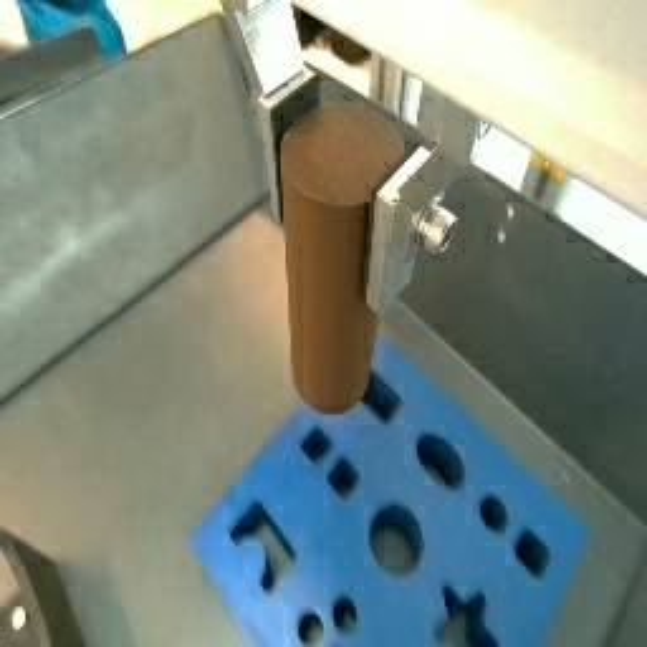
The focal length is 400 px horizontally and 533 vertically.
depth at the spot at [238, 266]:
54.0 centimetres
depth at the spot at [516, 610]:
28.8 centimetres
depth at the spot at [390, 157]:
12.1 centimetres
